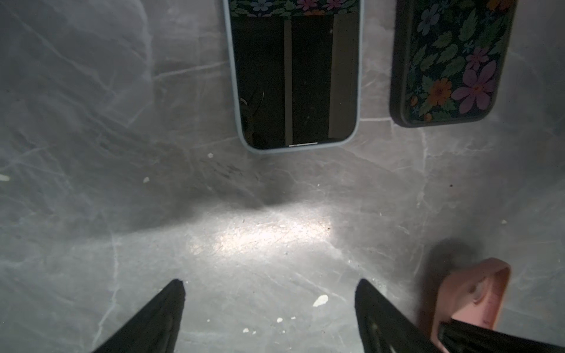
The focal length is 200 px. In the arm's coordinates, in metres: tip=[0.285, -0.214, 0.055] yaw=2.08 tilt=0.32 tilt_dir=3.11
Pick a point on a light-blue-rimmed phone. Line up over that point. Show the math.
Light-blue-rimmed phone: pixel (293, 41)
Spot straight below the gripper: (258, 243)
Error right in the picture ≈ 0.019 m
Error up in the picture ≈ 0.116 m
Picture right, in the arm's axes = (cos(yaw), sin(yaw)) = (cos(2.08), sin(2.08)) = (-0.487, 0.873)
Picture up, in the arm's axes = (-sin(yaw), cos(yaw)) = (-0.873, -0.487)
Move = error right × picture right + error up × picture up = 0.019 × (-0.487, 0.873) + 0.116 × (-0.873, -0.487) = (-0.111, -0.040) m
New position = tip + move = (0.285, -0.214) + (-0.111, -0.040) = (0.174, -0.254) m
Length of the move = √((-0.111)² + (-0.040)²) = 0.118 m
Lined up before the move (within 0.02 m)? 0.118 ≥ 0.02, so no
